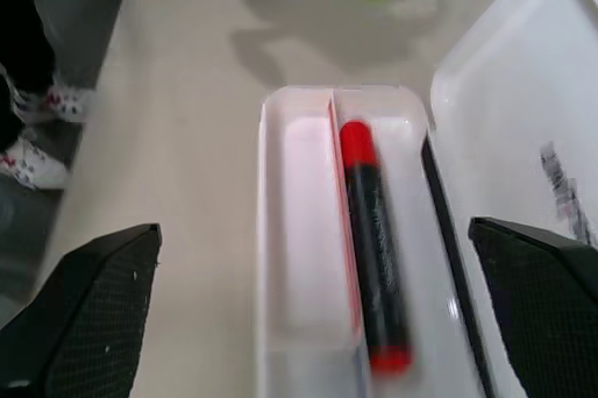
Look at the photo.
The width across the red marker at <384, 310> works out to 1.6 cm.
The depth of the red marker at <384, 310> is 18.5 cm.
